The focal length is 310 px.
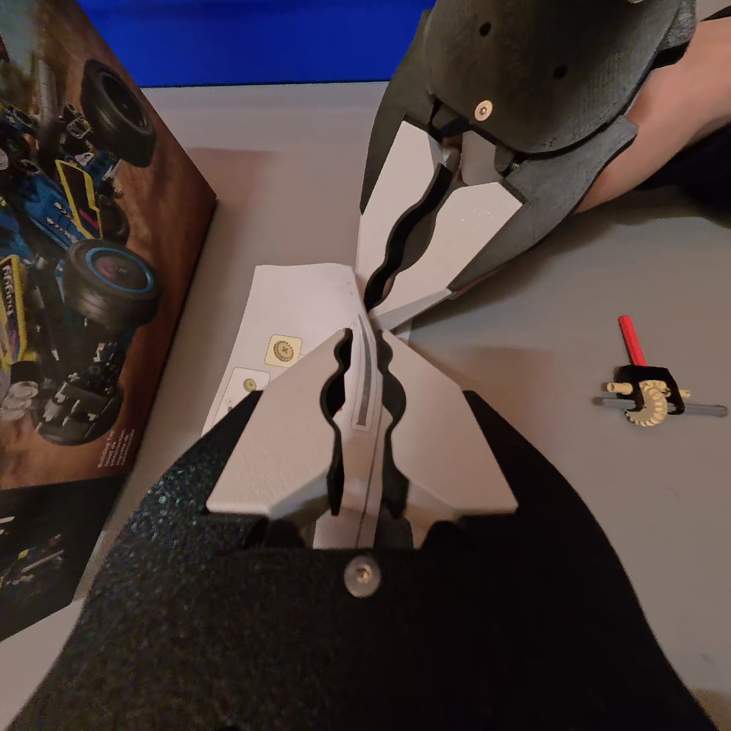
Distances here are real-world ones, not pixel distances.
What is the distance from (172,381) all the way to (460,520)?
190 millimetres

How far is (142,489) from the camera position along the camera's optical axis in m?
0.175

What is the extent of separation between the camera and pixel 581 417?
16.3 cm

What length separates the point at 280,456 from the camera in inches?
2.95

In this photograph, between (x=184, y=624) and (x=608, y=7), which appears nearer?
(x=184, y=624)

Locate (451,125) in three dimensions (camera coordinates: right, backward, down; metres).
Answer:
(0.034, -0.120, -0.094)

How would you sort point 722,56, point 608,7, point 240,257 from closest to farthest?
point 608,7
point 722,56
point 240,257

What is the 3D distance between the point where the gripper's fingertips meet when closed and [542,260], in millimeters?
124

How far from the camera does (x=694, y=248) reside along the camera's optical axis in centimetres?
17.9

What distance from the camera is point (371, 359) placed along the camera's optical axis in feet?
0.583

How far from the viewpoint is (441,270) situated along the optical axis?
0.438ft

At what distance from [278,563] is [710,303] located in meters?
0.248

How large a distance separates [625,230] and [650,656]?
0.222m

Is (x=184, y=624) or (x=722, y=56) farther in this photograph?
(x=722, y=56)

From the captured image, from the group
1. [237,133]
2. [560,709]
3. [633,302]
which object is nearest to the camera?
[560,709]

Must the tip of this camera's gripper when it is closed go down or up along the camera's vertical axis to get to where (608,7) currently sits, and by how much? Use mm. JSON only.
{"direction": "up", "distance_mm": 85}

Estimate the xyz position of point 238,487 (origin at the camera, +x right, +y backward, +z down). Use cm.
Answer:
(-2.8, -6.8, 2.7)

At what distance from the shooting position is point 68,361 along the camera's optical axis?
135 millimetres

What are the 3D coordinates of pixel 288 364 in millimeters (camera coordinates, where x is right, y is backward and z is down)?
(-47, -185, -1)

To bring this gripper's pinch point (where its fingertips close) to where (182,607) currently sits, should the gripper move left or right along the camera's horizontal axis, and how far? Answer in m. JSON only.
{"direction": "left", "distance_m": 0.028}

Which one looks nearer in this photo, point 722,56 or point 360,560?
point 360,560

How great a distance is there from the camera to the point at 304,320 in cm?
19.1

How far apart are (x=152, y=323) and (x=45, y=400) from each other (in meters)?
0.062

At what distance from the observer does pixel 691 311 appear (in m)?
0.171

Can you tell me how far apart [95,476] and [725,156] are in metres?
0.338

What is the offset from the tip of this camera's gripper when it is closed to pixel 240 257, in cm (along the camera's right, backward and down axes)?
(-8.4, -5.5, -5.9)

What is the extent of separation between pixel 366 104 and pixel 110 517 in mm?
321
